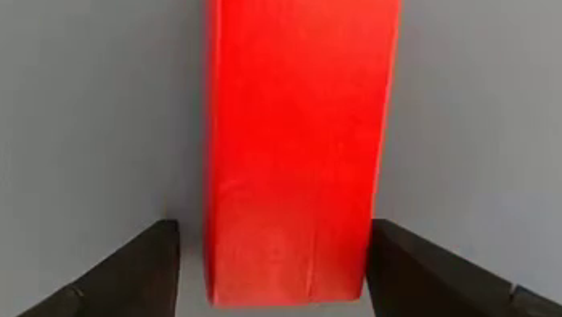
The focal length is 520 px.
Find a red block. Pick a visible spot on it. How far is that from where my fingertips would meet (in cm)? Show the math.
Where the fingertips would meet: pixel (270, 239), depth ≈ 10.9 cm
Red block: pixel (302, 28), depth ≈ 8.6 cm
Forward = object depth - fingertip depth = 8.6 - 10.9 = -2.3 cm
Right of the fingertips ≈ 0.3 cm
Down from the fingertips ≈ -3.9 cm
Total distance = √(forward² + right² + down²) = √((-2.3)² + 0.3² + (-3.9)²) = 4.5 cm
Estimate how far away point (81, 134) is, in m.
0.10
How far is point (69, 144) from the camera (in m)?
0.10
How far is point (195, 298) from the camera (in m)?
0.12
